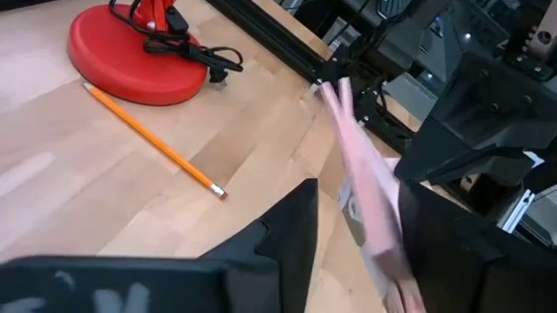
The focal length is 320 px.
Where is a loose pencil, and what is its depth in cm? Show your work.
Location: (149, 135)
Endpoints: (85, 83), (225, 197)
Size in pixels = √((225 - 85)² + (197 - 83)²) = 181 px
Real size ≈ 18.7 cm
Depth = focal length × real size / size in pixels = 320 × 18.7 / 181 = 33.1 cm
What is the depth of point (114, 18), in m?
0.37
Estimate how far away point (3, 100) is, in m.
0.28
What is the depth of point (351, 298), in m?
0.36
